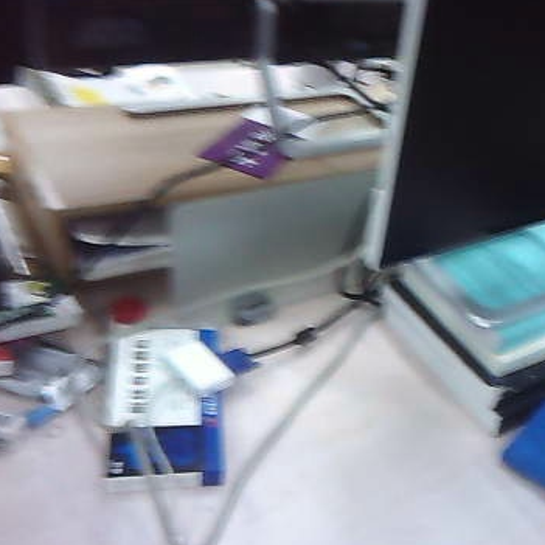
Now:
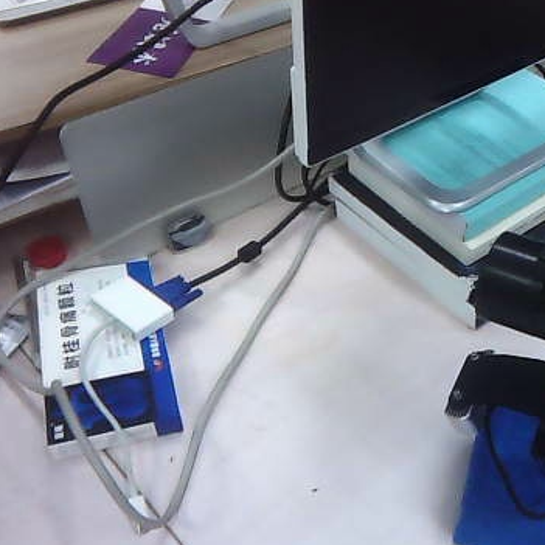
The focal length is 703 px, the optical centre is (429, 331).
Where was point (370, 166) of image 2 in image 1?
[422, 278]
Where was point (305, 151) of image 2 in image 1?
[377, 256]
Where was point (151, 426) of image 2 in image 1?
[198, 475]
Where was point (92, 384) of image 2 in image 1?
[154, 429]
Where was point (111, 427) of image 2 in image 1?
[161, 471]
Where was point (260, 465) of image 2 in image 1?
[286, 526]
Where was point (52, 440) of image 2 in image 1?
[107, 473]
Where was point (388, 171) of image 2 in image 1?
[438, 285]
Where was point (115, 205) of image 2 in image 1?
[200, 279]
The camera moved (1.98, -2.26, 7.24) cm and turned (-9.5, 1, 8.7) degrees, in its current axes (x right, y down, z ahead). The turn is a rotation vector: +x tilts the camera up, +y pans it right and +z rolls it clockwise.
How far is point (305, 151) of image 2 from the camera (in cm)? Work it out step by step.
Match in image 1: (377, 256)
Lens distortion: small
With the camera's turn undone = (377, 256) rotated by (9.5, -1, -8.7) degrees = (343, 145)
Parallax in x = 343 - 305 = 38 px
Pixels from centre = 343 - 429 = -86 px
Depth = (focal length * move right - pixels from centre * move ahead) / parallax = (703 * 1.98 - (-86) * 7.24) / 38 = (1391.94 - (-622.64)) / 38 = 2014.58 / 38 = 53.0 cm
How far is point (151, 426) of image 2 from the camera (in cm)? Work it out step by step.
Match in image 1: (198, 475)
Lens distortion: small
With the camera's turn undone = (198, 475) rotated by (9.5, -1, -8.7) degrees = (205, 391)
Parallax in x = 205 - 151 = 54 px
Pixels from centre = 205 - 429 = -224 px
Depth = (focal length * move right - pixels from centre * move ahead) / parallax = (703 * 1.98 - (-224) * 7.24) / 54 = (1391.94 - (-1621.76)) / 54 = 3013.7 / 54 = 55.8 cm
